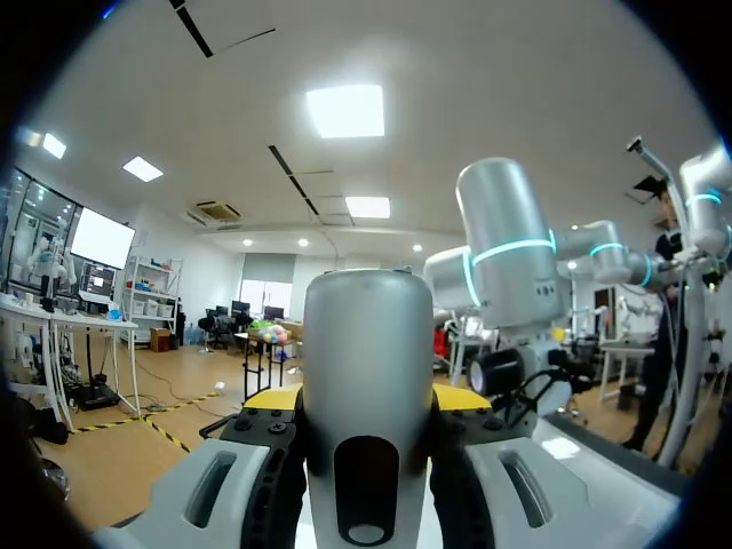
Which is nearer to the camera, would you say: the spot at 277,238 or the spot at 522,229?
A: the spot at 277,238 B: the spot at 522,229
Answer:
B
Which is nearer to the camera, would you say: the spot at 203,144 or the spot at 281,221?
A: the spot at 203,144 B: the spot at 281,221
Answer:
A
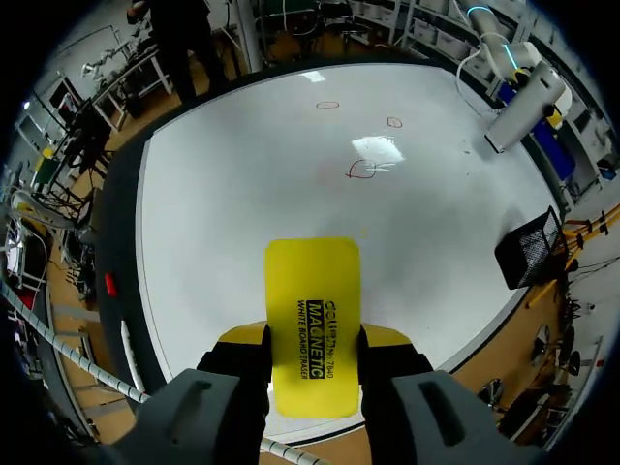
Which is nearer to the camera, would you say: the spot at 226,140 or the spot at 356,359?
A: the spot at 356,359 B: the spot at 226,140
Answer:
A
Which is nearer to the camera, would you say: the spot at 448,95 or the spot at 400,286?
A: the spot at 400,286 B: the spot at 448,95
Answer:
A
